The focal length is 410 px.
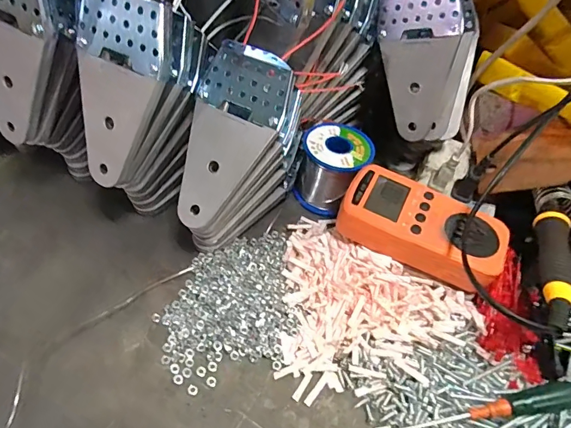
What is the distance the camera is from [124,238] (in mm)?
363

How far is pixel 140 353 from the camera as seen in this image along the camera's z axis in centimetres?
30.3

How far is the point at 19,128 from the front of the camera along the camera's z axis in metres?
0.305

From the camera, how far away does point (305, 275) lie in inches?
13.79

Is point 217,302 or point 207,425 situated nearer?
point 207,425

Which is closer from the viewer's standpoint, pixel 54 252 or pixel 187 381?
pixel 187 381

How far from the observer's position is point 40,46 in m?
0.262

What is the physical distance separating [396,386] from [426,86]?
25.7 cm

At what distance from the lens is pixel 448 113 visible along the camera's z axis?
409mm

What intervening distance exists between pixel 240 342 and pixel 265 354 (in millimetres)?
22

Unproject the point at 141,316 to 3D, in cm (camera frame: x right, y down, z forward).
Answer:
(-11.4, 8.1, 31.9)

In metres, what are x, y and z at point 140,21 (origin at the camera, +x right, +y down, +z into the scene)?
(-0.091, -0.121, 0.254)

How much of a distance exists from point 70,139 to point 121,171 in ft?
0.303

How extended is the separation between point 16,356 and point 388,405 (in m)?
0.273

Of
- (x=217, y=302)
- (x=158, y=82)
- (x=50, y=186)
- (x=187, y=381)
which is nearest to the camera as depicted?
(x=158, y=82)

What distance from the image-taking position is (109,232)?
1.187 feet

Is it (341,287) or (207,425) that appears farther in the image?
(341,287)

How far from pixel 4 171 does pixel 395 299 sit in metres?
0.380

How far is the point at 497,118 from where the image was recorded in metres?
0.444

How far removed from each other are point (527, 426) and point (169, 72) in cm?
35.3

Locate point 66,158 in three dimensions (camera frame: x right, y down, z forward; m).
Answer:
(-0.205, -0.052, 0.372)

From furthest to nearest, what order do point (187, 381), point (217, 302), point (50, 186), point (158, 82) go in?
1. point (50, 186)
2. point (217, 302)
3. point (187, 381)
4. point (158, 82)

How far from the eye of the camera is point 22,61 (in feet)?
0.898
